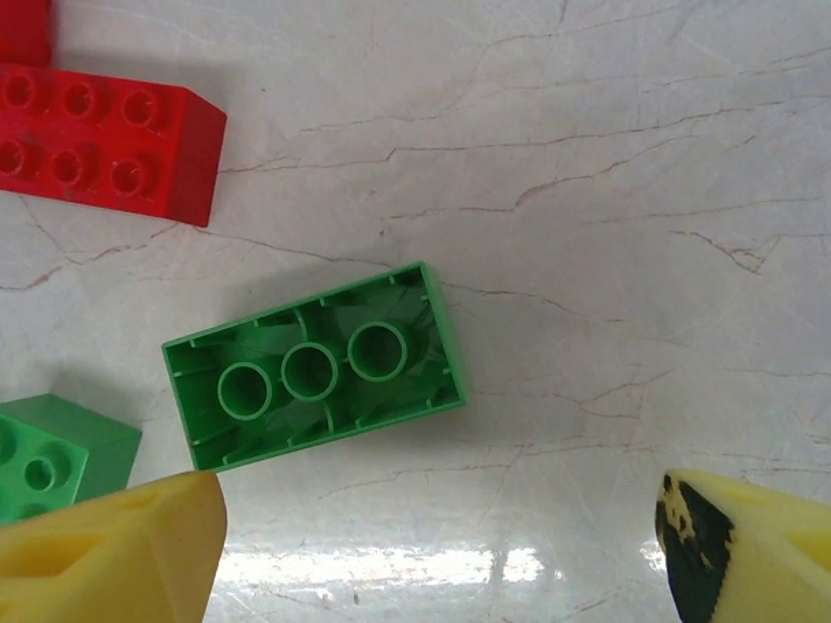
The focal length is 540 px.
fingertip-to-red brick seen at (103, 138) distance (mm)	113
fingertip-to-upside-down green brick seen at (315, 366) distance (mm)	48
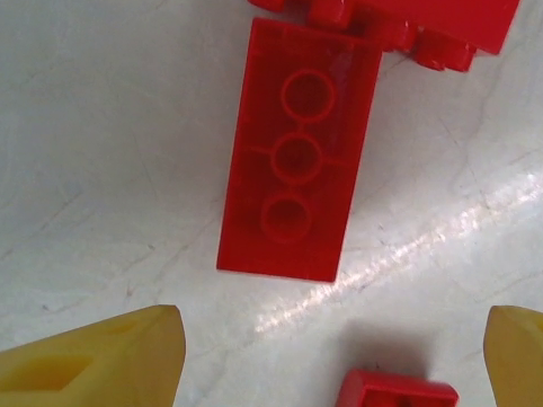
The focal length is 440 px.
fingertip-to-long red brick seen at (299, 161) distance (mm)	42
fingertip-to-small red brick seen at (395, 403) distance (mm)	62
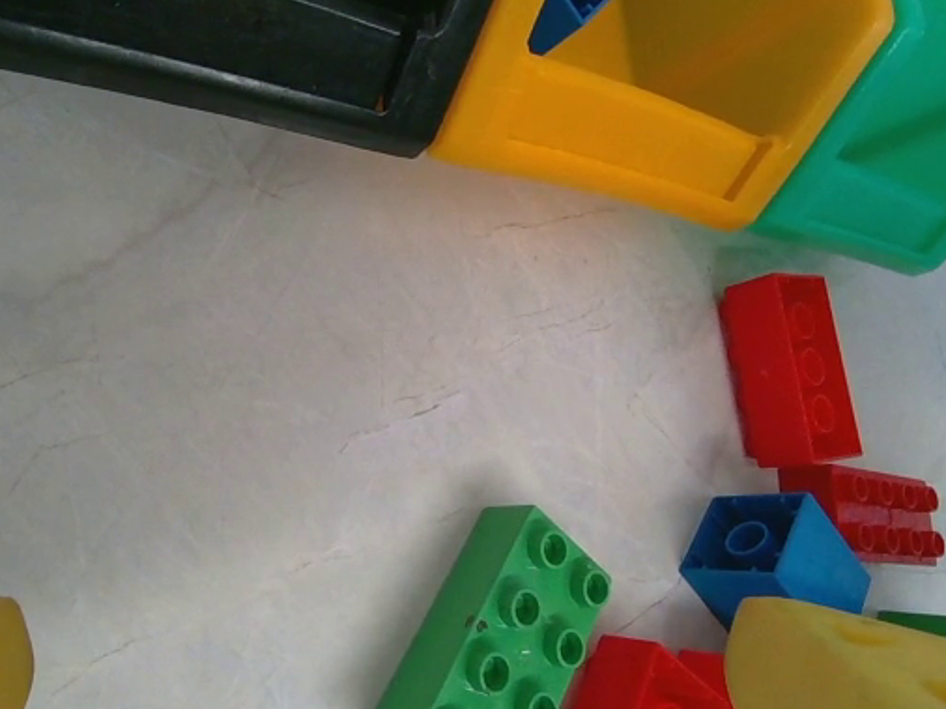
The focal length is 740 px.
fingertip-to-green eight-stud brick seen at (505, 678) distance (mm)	80
